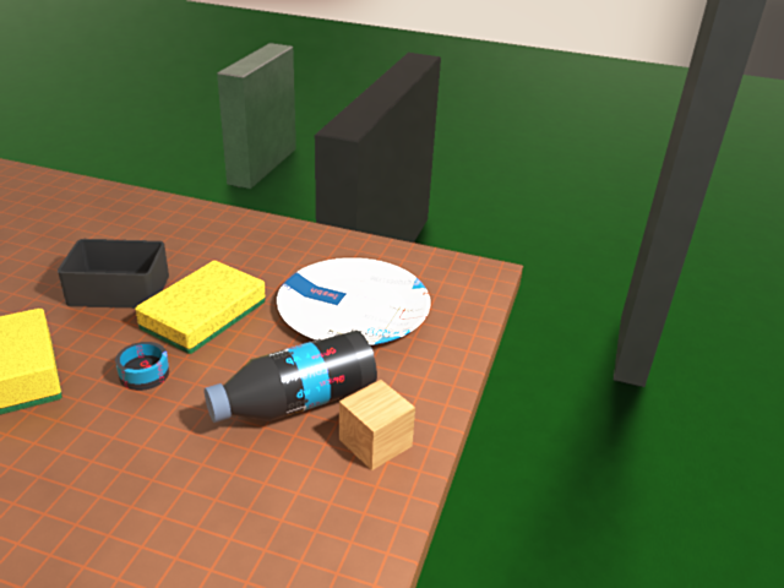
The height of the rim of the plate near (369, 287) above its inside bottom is 0.4 inches.
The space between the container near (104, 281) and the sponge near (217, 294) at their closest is 0.6 inches.
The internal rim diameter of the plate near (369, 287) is 6.0 inches.
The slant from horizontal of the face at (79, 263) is 89 deg.
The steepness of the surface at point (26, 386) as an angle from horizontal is 90 deg.
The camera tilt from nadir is 56 deg.
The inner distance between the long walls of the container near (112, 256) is 2.5 inches.
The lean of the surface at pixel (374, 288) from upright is 90 deg.
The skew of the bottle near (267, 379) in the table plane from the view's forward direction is 60 deg.
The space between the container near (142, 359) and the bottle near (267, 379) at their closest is 2.6 inches.
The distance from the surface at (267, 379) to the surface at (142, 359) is 6.1 inches.
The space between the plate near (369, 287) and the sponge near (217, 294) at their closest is 0.6 inches.
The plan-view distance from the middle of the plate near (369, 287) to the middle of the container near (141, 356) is 8.7 inches.
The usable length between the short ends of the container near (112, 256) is 3.5 inches.
